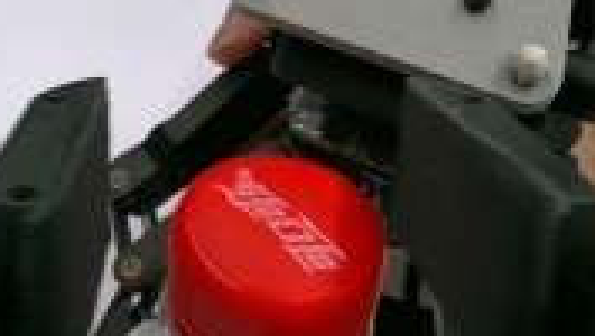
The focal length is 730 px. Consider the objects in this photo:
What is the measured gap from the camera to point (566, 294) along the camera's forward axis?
0.080 m

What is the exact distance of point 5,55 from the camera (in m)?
0.440

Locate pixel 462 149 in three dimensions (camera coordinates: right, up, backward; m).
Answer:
(0.019, 0.002, -0.091)

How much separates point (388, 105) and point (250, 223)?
50mm

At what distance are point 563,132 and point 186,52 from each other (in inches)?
13.55

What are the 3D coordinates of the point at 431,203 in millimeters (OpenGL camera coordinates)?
(17, -4, -99)

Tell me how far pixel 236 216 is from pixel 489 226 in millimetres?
30

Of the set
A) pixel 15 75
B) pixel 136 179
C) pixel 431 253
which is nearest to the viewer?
pixel 431 253

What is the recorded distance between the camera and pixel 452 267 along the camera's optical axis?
95mm

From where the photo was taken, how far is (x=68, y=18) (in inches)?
18.79

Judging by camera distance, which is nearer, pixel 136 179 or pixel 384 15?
pixel 384 15

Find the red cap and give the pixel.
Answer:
(273, 273)

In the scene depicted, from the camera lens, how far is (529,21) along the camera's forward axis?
11.4 centimetres

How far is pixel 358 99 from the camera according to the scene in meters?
0.136

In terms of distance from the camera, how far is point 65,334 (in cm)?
8.1

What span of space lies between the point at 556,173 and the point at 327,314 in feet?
0.116

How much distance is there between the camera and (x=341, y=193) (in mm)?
102

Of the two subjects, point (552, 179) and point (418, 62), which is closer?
point (552, 179)
